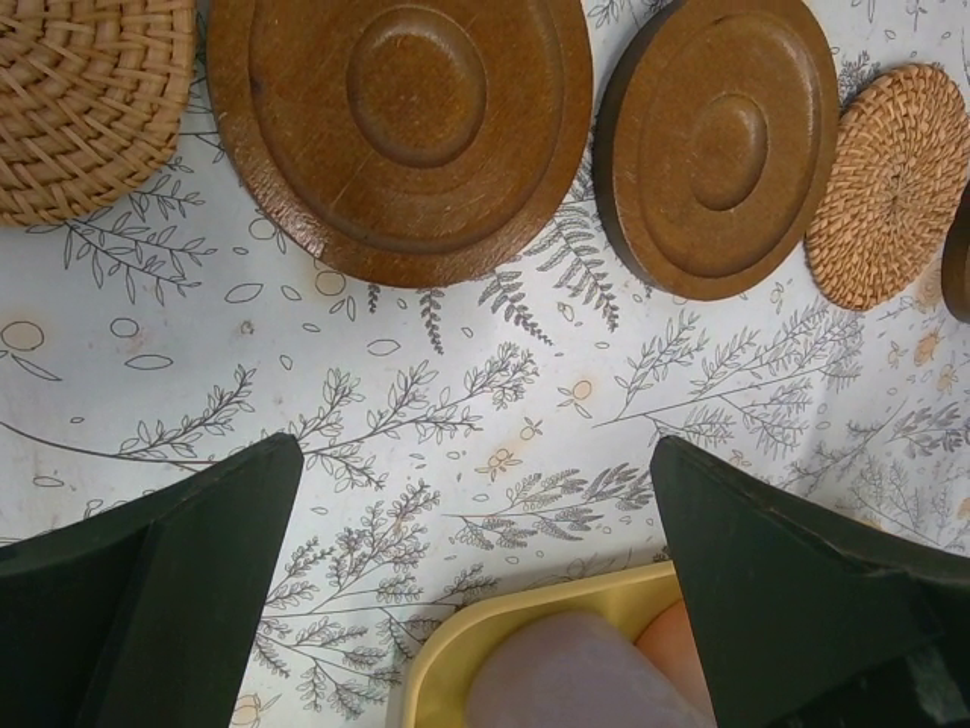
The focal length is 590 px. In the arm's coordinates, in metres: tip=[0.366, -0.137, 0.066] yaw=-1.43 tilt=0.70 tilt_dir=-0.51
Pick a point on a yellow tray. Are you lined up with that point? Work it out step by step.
Yellow tray: at (631, 598)
Going straight down, the gripper lands at: (401, 378)
Gap right in the image ~ 0.106 m
Gap up in the image ~ -0.126 m
Image right, in the arm's axes = (cos(yaw), sin(yaw)) = (cos(-1.43), sin(-1.43)) = (0.140, -0.990)
Image up, in the arm's axes = (-sin(yaw), cos(yaw)) = (0.990, 0.140)
Move = gap right * image right + gap up * image up = 0.106 * (0.140, -0.990) + (-0.126) * (0.990, 0.140) = (-0.110, -0.123) m
Target = tip + move = (0.366, -0.137) + (-0.110, -0.123) = (0.256, -0.260) m
Length of the move = sqrt((-0.110)**2 + (-0.123)**2) = 0.165 m
Lined up (within 0.02 m)? 0.165 >= 0.02, so no
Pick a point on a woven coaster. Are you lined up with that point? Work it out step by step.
Woven coaster: at (898, 181)
Going straight down, the gripper lands at: (401, 378)
Gap right in the image ~ 0.233 m
Gap up in the image ~ 0.062 m
Image right, in the arm's axes = (cos(yaw), sin(yaw)) = (cos(-1.43), sin(-1.43)) = (0.140, -0.990)
Image up, in the arm's axes = (-sin(yaw), cos(yaw)) = (0.990, 0.140)
Move = gap right * image right + gap up * image up = 0.233 * (0.140, -0.990) + 0.062 * (0.990, 0.140) = (0.094, -0.222) m
Target = tip + move = (0.366, -0.137) + (0.094, -0.222) = (0.460, -0.359) m
Length of the move = sqrt(0.094**2 + (-0.222)**2) = 0.241 m
Lined up (within 0.02 m)? 0.241 >= 0.02, so no
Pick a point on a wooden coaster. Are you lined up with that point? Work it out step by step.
Wooden coaster: at (409, 137)
Going straight down, the gripper lands at: (401, 378)
Gap right in the image ~ 0.004 m
Gap up in the image ~ 0.075 m
Image right, in the arm's axes = (cos(yaw), sin(yaw)) = (cos(-1.43), sin(-1.43)) = (0.140, -0.990)
Image up, in the arm's axes = (-sin(yaw), cos(yaw)) = (0.990, 0.140)
Move = gap right * image right + gap up * image up = 0.004 * (0.140, -0.990) + 0.075 * (0.990, 0.140) = (0.075, 0.007) m
Target = tip + move = (0.366, -0.137) + (0.075, 0.007) = (0.441, -0.130) m
Length of the move = sqrt(0.075**2 + 0.007**2) = 0.075 m
Lined up (within 0.02 m)? 0.075 >= 0.02, so no
